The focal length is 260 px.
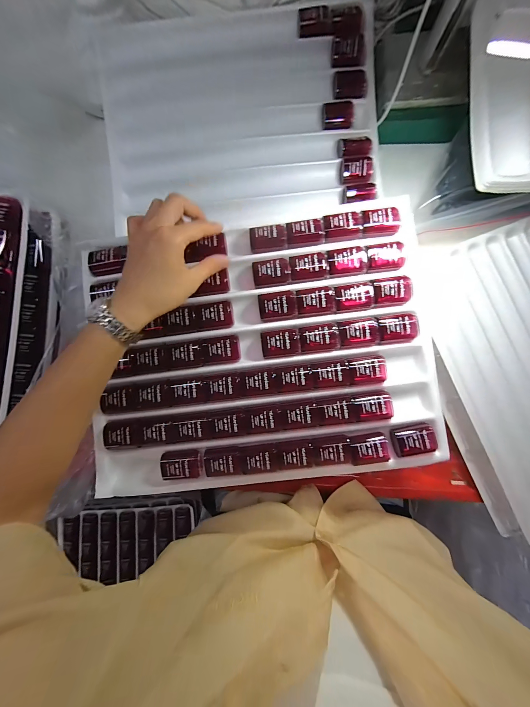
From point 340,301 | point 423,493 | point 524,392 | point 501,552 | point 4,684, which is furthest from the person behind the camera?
point 501,552

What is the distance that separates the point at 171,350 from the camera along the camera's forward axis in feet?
0.968

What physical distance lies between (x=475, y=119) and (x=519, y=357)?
29.4 cm

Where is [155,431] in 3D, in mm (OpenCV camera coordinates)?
(-123, 88, 291)

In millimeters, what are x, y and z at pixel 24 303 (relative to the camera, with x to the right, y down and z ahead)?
(-327, -68, 351)

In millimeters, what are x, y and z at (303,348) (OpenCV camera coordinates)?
(44, -6, 294)

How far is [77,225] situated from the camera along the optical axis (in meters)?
0.374

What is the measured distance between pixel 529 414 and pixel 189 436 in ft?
1.426

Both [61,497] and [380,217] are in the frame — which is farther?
[61,497]

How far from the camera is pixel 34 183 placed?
35.2cm

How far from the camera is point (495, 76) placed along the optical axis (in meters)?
0.278

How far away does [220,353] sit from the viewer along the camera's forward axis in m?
0.294

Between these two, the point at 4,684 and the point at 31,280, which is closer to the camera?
the point at 4,684

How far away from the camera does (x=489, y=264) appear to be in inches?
14.20

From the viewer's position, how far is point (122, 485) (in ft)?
0.980

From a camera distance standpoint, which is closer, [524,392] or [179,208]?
[179,208]

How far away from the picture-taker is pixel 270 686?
14.9 cm

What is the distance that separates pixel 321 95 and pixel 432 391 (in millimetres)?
453

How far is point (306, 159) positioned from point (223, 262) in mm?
262

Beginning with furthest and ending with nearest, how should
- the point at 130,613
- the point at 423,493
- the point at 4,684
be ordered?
the point at 423,493 → the point at 130,613 → the point at 4,684

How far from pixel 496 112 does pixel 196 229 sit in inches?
13.71

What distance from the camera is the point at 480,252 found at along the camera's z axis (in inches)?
14.27

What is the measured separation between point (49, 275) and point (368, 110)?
0.518 m
